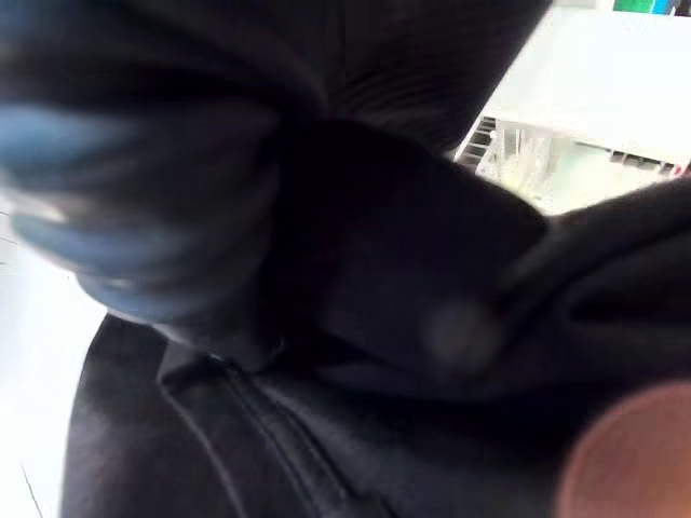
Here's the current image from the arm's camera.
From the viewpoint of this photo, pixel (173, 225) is 0.05 metres away.
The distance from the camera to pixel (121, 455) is 0.07 metres.
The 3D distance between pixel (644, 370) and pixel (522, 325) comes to 0.02 metres.
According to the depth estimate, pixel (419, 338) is 0.07 metres from the camera.
